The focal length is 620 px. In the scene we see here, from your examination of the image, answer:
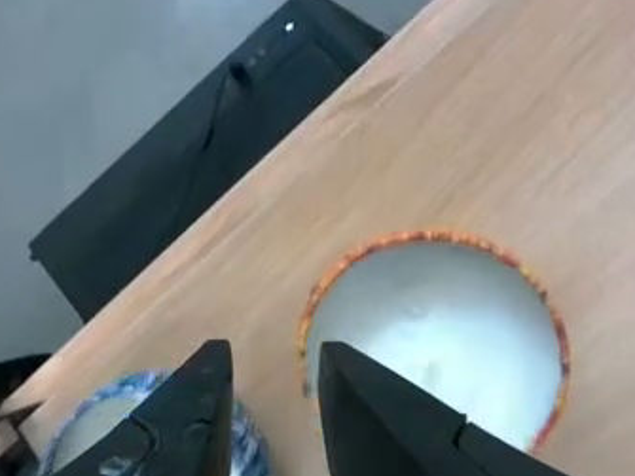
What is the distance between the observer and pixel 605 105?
0.582 ft

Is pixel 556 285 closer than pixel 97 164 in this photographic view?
Yes

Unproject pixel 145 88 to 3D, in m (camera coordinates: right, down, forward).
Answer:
(-0.351, -0.304, 1.224)

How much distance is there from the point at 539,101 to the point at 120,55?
120.3 cm

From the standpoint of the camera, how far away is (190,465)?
0.203ft

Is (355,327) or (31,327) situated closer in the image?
(355,327)

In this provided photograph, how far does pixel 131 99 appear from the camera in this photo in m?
1.224

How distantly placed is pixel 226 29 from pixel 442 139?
3.697 feet

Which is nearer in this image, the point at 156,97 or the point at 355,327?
the point at 355,327

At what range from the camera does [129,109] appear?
1.223 m

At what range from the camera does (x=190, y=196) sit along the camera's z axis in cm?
69.3

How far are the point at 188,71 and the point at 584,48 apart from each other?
44.29 inches

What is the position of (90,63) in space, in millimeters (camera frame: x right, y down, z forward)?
(-474, -364, 1242)

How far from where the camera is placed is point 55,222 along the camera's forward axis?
28.42 inches

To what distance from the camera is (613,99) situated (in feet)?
0.581

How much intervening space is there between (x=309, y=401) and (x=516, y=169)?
0.085m

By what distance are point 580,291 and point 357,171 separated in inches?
2.64

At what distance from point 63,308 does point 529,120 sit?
117.9 centimetres

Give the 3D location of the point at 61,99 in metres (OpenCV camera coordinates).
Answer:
(-0.538, -0.293, 1.241)

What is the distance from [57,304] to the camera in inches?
47.00

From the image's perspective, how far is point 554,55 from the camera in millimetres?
180
